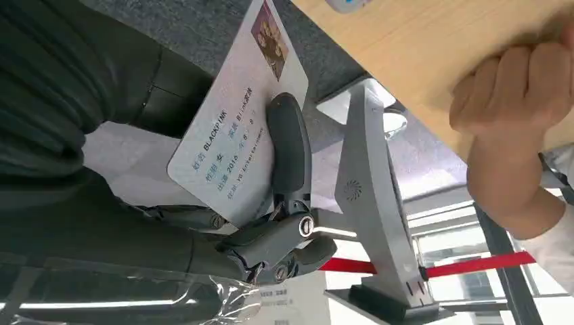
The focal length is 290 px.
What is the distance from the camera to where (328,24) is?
0.702 feet

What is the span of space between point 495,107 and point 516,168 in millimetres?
158

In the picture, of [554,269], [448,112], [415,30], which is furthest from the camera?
[554,269]

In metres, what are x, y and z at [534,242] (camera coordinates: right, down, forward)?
(0.452, 0.143, 0.530)

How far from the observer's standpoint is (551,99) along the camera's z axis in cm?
22.9

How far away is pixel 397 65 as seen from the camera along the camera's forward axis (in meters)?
0.26

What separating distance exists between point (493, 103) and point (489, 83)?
22mm

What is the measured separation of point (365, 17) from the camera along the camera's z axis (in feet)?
0.70

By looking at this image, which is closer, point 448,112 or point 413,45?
point 413,45

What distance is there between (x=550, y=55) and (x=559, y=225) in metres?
0.41

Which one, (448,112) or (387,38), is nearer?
(387,38)

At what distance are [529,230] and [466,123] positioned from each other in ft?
1.24

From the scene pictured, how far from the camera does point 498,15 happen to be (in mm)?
224

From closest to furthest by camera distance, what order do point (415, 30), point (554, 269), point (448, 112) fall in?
point (415, 30) < point (448, 112) < point (554, 269)

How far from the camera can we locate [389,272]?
123.6cm

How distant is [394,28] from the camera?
225 mm

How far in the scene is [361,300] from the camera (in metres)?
1.29

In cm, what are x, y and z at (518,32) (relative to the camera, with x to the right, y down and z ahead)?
(19.3, -11.1, 24.2)

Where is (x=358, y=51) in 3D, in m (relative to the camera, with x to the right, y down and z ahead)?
(0.059, -0.094, 0.242)

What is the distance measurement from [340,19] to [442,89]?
0.15 metres

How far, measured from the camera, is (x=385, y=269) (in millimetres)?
1254

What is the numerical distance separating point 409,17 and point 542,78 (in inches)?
4.85
